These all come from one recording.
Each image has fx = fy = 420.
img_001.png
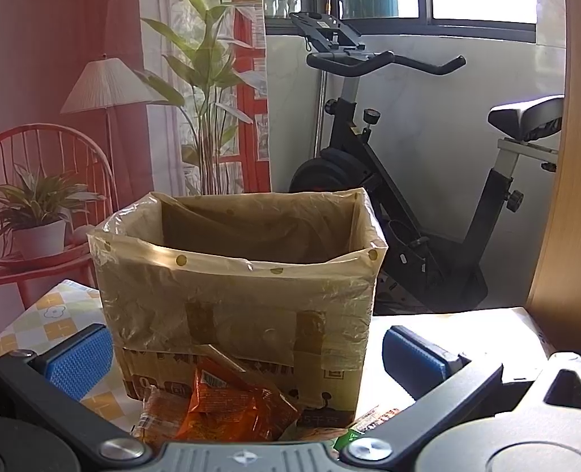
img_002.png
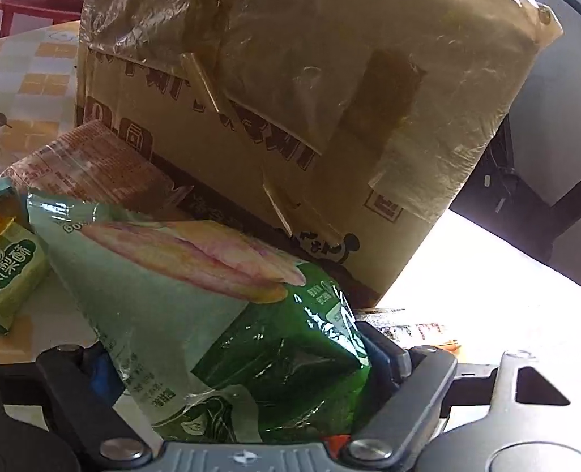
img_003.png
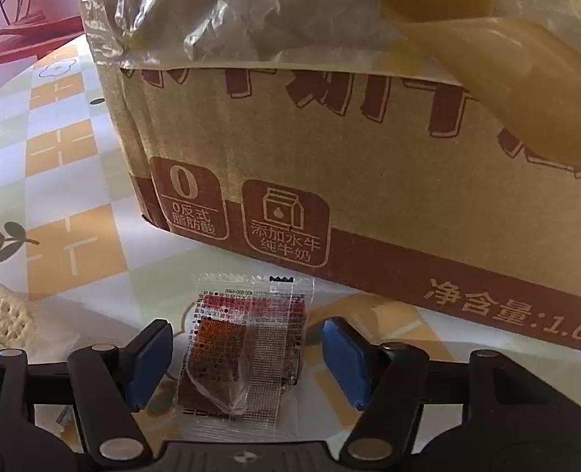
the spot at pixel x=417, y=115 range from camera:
11.2cm
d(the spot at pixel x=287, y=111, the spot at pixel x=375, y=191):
3.9cm
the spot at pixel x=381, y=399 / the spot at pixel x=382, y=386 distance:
0.5cm
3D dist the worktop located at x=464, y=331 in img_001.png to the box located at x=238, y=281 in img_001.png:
42.6cm
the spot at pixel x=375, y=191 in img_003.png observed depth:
13.8cm
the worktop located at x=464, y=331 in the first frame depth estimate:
62.9cm
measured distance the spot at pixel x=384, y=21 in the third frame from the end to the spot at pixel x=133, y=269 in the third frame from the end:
152.0cm
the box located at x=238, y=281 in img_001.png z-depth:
38.2cm
